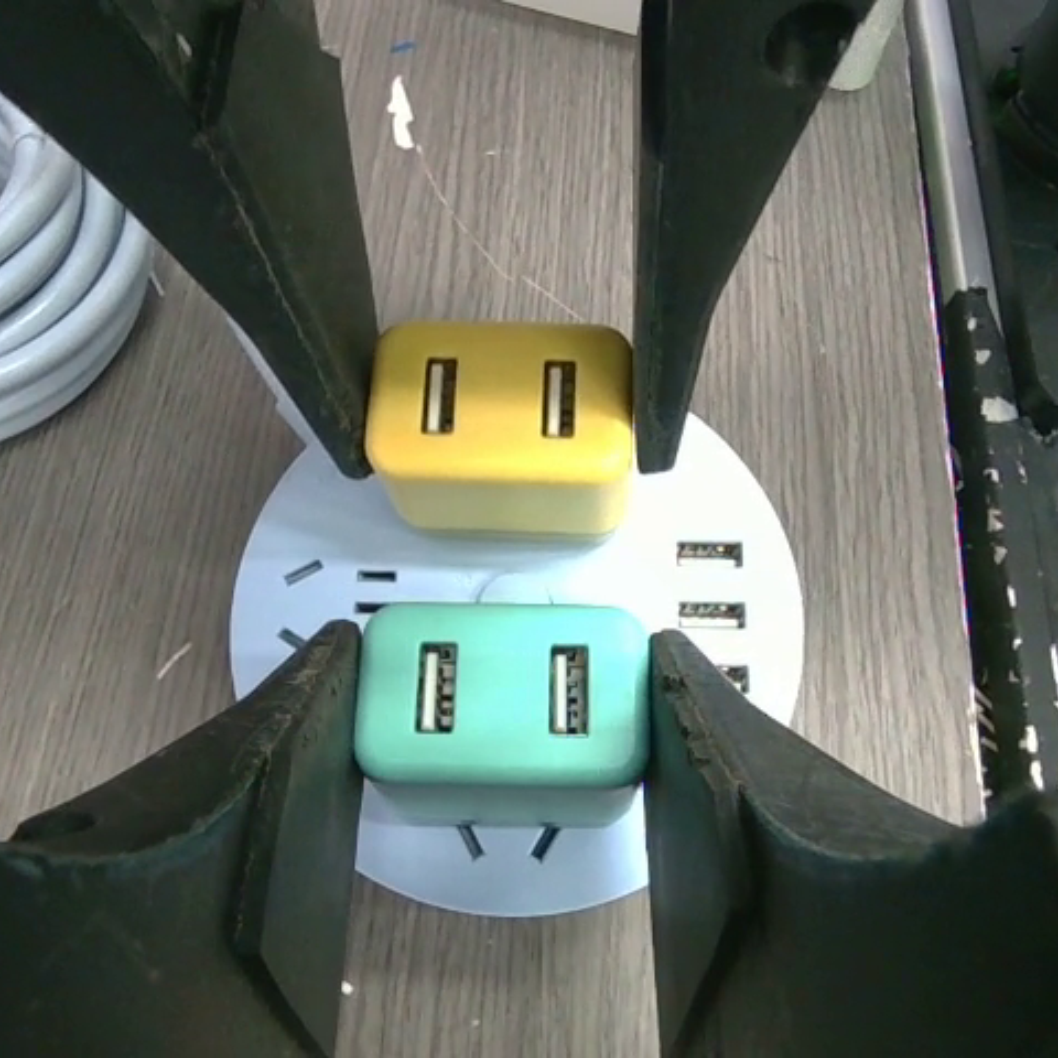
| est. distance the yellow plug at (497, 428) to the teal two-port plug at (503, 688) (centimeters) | 3.8 |
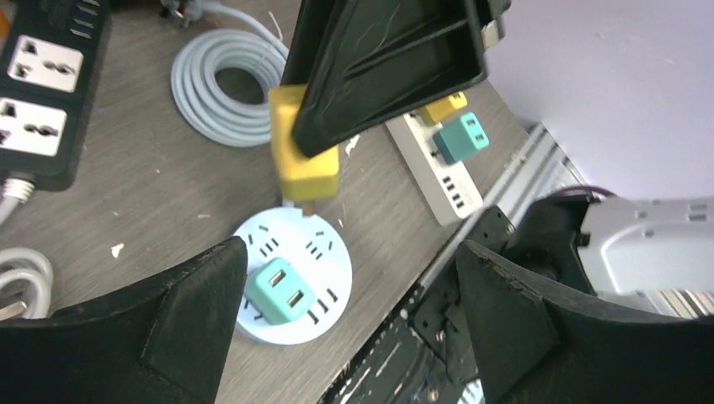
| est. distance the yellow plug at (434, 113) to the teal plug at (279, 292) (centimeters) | 25.8 |
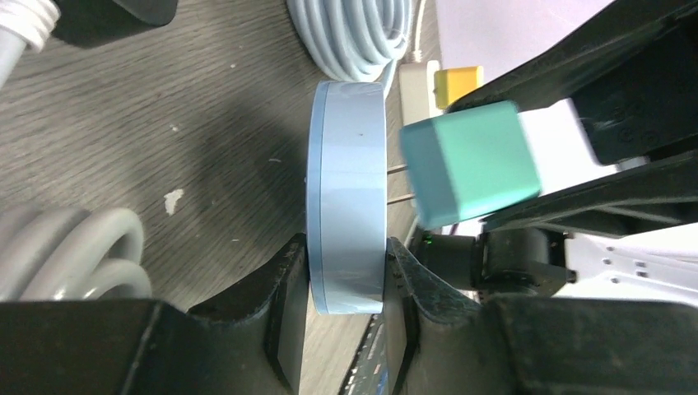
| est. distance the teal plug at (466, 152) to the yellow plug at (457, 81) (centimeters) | 26.6 |
